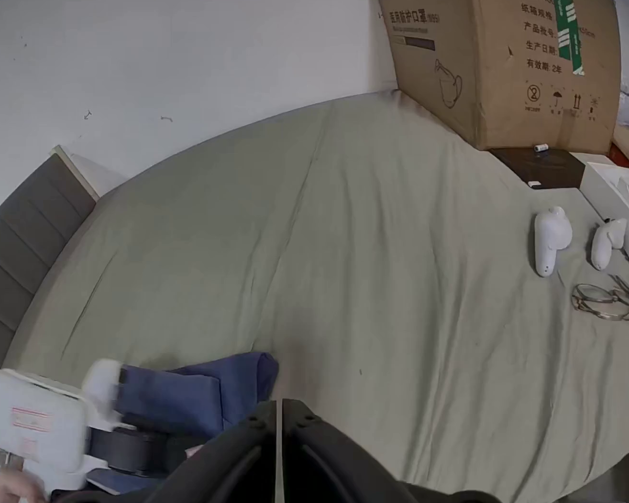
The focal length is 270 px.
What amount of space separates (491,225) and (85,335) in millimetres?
762

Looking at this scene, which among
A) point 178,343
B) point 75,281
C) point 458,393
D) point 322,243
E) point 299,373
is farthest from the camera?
point 75,281

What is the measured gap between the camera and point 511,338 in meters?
0.248

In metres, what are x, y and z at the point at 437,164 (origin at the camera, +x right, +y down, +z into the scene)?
(0.247, -0.177, 0.501)

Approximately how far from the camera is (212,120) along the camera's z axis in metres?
1.002

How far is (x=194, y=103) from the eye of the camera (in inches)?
37.00

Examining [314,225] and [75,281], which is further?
[75,281]

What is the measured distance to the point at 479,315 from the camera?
0.908 feet

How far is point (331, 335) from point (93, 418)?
25.6 centimetres

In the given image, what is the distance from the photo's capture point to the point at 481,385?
223mm

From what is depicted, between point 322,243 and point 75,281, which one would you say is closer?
point 322,243

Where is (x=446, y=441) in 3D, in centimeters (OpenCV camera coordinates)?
(13.1, 16.9, 19.5)

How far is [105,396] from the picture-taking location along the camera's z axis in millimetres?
158

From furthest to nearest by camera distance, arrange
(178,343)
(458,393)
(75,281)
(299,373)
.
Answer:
(75,281), (178,343), (299,373), (458,393)

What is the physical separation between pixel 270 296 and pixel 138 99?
3.592 ft

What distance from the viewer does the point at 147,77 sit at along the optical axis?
0.818m

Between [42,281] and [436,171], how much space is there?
1335 mm

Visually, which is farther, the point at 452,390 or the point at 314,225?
the point at 314,225

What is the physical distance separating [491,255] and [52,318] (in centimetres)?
97.0

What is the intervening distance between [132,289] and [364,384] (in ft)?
1.529

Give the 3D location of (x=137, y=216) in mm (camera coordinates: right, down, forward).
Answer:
(-528, -124, 705)

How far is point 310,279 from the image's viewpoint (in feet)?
1.196

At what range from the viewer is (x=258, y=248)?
1.429ft
